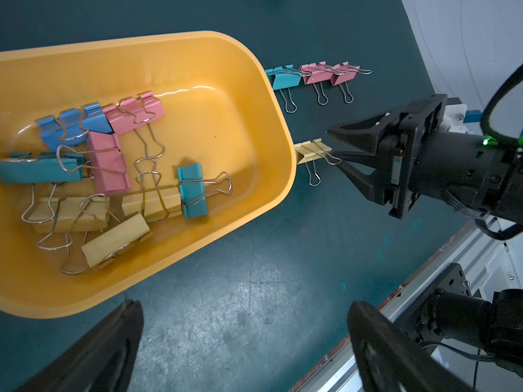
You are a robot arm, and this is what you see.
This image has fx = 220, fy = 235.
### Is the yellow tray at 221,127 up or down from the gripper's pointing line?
The gripper should go up.

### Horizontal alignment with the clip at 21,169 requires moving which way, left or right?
It's left for the clip at 21,169.

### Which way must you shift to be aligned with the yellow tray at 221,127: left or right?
Should be left.

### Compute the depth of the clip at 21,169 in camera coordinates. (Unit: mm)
That's 164 mm.

